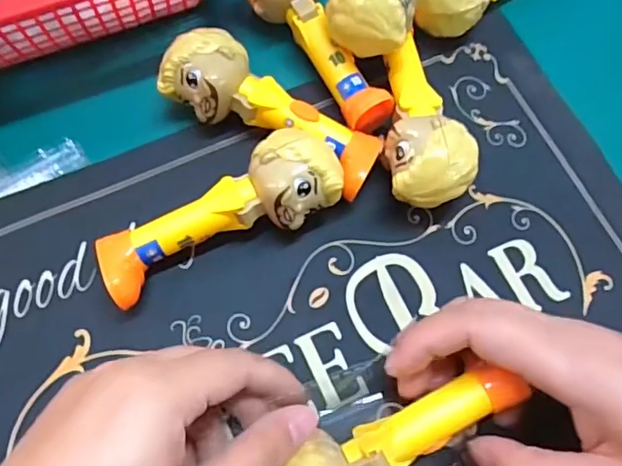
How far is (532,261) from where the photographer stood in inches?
11.14

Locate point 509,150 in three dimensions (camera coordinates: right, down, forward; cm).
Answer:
(11.0, -4.6, 30.4)

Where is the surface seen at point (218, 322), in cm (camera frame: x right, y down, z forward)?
(-4.7, 4.5, 26.6)

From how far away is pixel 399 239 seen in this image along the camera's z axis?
0.28 m

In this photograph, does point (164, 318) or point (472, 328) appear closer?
point (472, 328)

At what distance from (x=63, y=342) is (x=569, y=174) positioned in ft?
0.92

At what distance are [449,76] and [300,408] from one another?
21.1cm

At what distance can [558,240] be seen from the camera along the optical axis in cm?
28.7

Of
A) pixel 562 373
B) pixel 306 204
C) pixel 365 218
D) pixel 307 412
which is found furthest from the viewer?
pixel 365 218

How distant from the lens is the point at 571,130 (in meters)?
0.31

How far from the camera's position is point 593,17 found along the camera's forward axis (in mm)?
473

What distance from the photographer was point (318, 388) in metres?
0.26

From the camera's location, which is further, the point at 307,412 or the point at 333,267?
the point at 333,267

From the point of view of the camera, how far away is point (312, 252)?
0.28 m

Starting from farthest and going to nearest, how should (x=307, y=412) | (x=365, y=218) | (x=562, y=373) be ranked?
(x=365, y=218) > (x=307, y=412) > (x=562, y=373)

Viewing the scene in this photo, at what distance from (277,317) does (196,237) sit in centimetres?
5.7

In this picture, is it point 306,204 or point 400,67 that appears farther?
point 400,67

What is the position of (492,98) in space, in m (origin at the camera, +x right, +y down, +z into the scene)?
(0.105, -0.077, 0.314)

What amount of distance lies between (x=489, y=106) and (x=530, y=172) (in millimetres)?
45

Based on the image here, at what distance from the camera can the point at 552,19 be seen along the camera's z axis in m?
0.48

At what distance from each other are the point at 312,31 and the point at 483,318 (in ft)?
0.59

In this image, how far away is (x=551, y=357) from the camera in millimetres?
195
